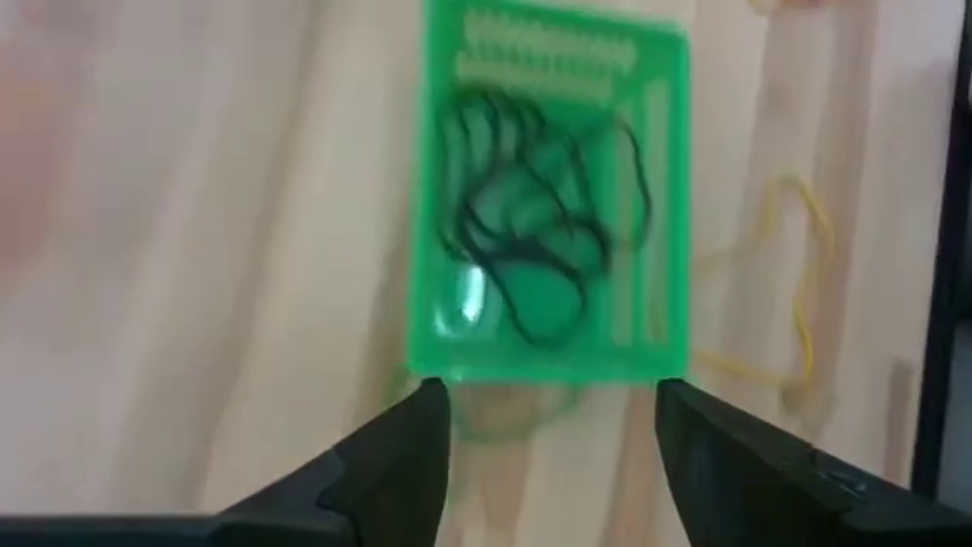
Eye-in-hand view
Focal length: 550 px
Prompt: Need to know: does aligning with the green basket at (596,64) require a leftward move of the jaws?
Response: Nope

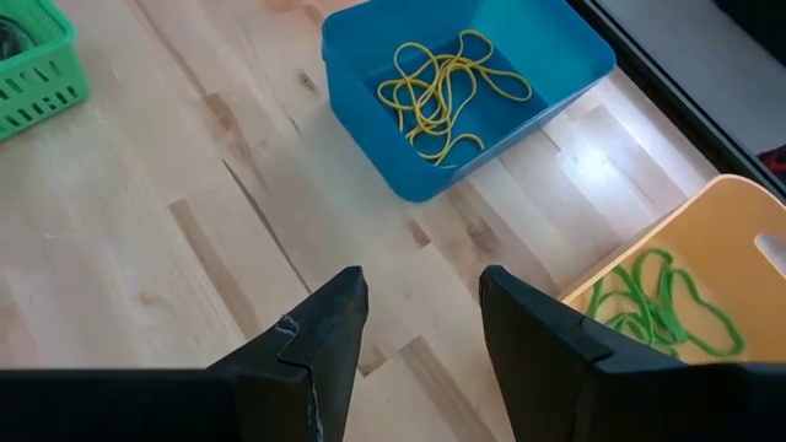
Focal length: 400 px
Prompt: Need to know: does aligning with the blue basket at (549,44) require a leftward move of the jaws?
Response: Nope

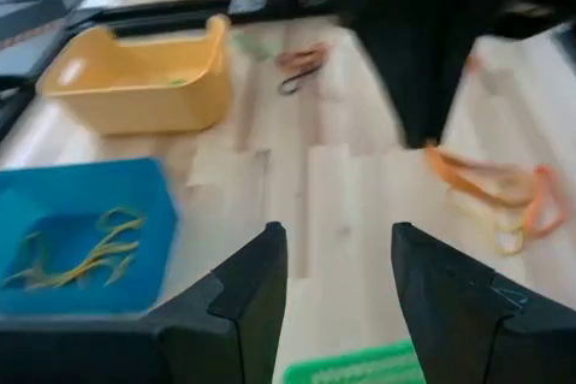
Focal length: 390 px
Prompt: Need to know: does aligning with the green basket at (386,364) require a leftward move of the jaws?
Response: Nope

